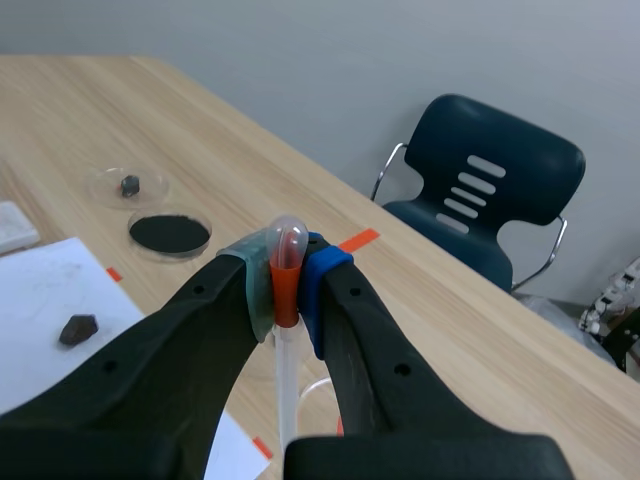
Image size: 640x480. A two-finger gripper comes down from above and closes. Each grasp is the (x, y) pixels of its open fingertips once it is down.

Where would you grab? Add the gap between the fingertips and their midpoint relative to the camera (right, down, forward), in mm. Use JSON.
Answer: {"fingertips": [[43, 343], [113, 327]], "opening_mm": 50, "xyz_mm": [-204, 80, 320]}

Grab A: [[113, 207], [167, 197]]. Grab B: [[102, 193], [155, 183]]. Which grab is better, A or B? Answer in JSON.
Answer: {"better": "B", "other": "misses"}

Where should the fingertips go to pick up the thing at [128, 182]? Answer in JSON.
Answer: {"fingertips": [[111, 193], [147, 184]]}

